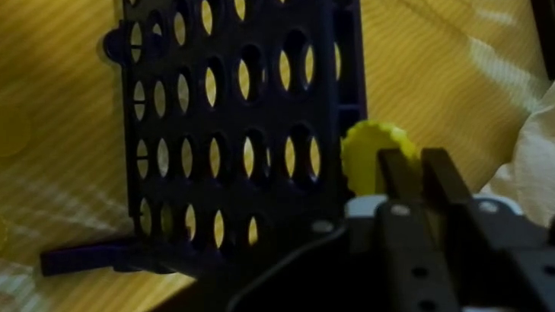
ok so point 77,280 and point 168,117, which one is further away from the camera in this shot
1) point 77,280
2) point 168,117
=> 1
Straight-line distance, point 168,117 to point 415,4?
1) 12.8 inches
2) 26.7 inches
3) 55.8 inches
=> 1
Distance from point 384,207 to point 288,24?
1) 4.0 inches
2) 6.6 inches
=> 1
